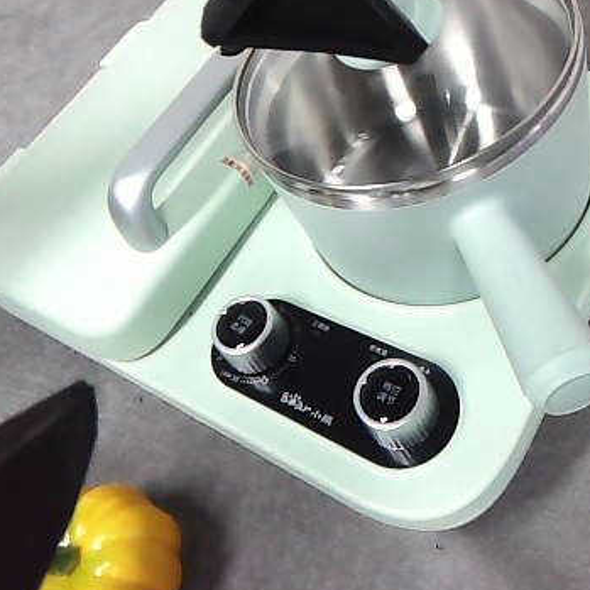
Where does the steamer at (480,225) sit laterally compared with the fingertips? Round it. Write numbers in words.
Five centimetres right.
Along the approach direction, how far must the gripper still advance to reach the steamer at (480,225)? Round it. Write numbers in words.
Seventeen centimetres.
